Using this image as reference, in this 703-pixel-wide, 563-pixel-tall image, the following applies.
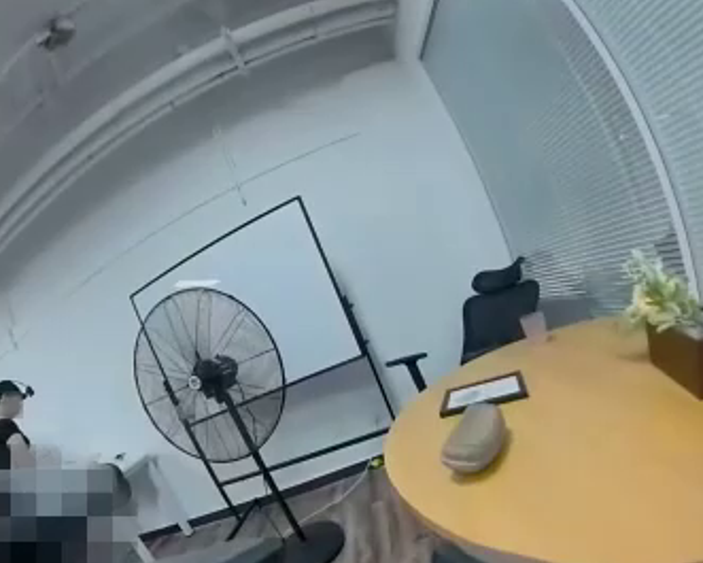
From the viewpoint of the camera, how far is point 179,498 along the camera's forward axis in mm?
1869

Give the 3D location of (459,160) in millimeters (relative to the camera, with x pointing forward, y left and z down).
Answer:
(1958, -641, -755)

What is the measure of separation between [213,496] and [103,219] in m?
2.226

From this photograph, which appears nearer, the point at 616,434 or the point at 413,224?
the point at 616,434

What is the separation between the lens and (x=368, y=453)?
6.194 feet

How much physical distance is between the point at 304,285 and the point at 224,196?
96.0 centimetres

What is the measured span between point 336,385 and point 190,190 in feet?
5.371

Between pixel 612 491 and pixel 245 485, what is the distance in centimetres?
226.1

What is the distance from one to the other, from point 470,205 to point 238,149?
1504mm

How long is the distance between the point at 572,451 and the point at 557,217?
46.65 inches

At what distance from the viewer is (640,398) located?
399 millimetres

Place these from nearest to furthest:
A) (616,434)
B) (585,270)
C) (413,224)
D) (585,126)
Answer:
(616,434)
(585,126)
(585,270)
(413,224)

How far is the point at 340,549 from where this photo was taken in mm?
1150

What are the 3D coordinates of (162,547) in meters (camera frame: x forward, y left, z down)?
(1.678, 1.510, 1.911)

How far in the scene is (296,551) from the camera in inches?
47.27

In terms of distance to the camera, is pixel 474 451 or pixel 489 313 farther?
pixel 489 313

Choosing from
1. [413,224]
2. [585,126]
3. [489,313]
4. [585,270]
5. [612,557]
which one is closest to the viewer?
[612,557]

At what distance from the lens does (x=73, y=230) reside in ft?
7.125

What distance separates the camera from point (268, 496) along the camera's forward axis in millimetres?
1850

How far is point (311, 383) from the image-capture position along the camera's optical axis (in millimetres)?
1907

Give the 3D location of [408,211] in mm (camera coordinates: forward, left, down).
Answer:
(1969, -336, -424)

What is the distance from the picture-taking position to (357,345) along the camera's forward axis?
5.213 ft

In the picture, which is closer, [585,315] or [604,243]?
[604,243]
